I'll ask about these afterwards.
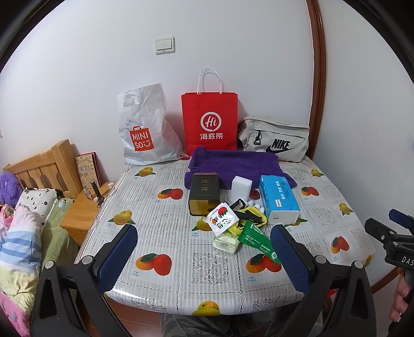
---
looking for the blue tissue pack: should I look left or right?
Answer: right
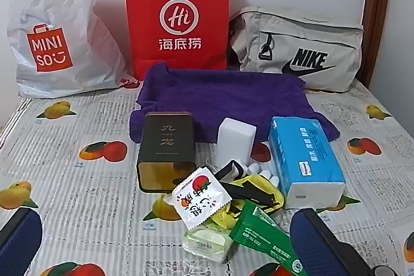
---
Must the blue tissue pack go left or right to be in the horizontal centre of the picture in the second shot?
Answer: left
